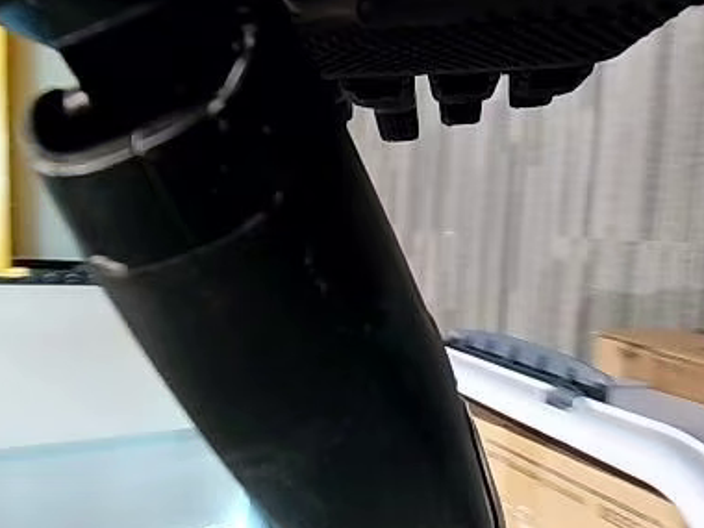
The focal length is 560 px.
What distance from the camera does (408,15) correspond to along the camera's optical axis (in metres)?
0.069

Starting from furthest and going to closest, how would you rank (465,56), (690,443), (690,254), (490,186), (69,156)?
(490,186) → (690,254) → (690,443) → (465,56) → (69,156)

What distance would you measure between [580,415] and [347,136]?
1.034 ft

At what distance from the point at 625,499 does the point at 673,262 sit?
1.621ft

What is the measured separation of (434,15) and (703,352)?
0.617m

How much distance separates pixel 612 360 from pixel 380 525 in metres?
0.599

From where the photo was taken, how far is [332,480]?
0.259 ft

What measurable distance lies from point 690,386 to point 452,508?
53.4 cm

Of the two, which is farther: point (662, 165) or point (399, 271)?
point (662, 165)

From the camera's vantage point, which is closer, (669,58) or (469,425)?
(469,425)

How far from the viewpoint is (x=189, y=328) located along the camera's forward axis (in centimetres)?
6.9

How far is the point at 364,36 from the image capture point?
0.251ft

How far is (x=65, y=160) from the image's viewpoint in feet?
0.198

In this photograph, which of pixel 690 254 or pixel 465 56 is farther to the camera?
pixel 690 254

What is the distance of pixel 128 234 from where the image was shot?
0.063m

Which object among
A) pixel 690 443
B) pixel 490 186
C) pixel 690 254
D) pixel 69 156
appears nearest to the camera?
pixel 69 156

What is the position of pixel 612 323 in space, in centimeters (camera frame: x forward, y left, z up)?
(81.3, -39.4, -9.0)

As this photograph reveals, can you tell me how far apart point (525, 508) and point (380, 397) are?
38.8 centimetres

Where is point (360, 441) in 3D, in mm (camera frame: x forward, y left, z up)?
(78, -1, -25)

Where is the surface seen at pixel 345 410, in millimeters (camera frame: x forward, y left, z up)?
(75, 1, -20)

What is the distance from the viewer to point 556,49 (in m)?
0.079

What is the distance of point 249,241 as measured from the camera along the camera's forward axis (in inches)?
2.52

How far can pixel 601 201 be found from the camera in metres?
0.837
